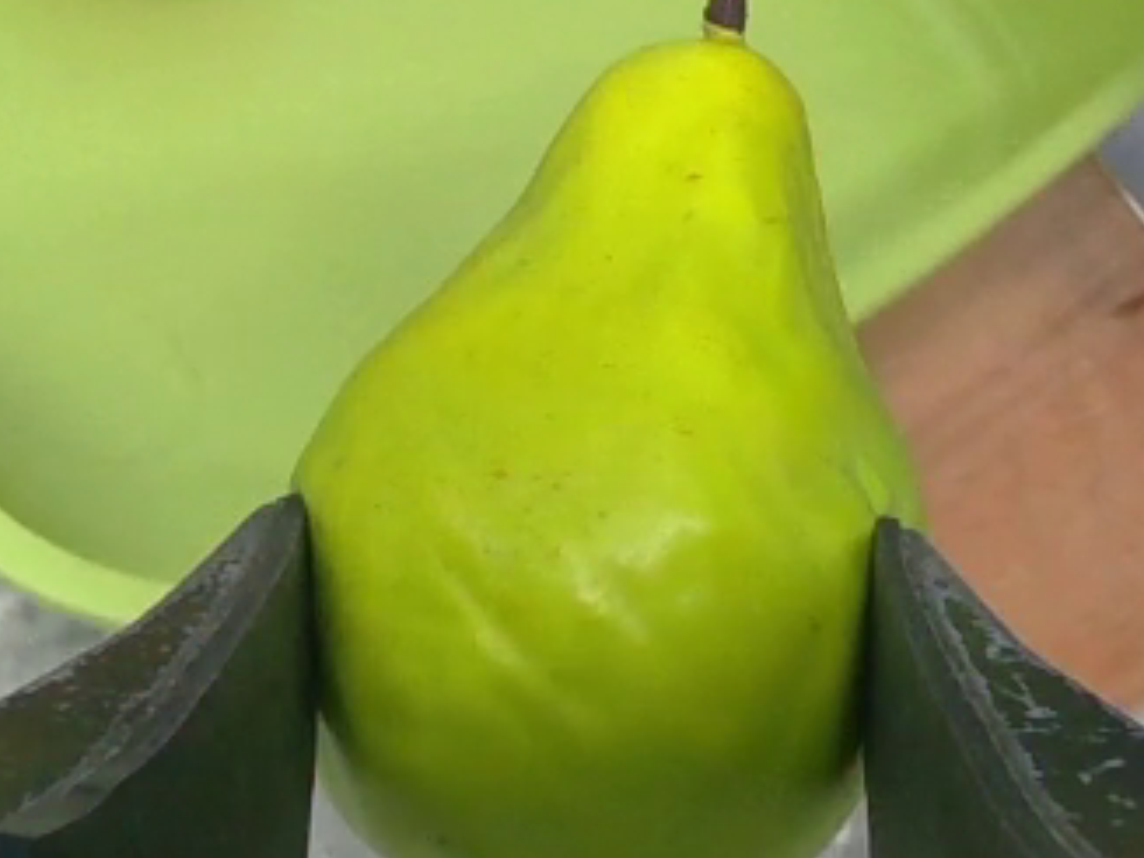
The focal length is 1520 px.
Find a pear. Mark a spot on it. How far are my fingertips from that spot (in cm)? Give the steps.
Where the fingertips would meet: at (616, 555), depth ≈ 14.9 cm
Pear: at (603, 474), depth ≈ 12.9 cm
Ahead = object depth − fingertip depth = 12.9 − 14.9 = -2.0 cm
Right of the fingertips ≈ 0.0 cm
Down from the fingertips ≈ -0.9 cm
Distance = √(ahead² + right² + down²) = √((-2.0)² + 0.0² + (-0.9)²) = 2.2 cm
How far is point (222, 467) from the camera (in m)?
0.347
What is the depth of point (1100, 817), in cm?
7.8
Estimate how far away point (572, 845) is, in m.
0.130
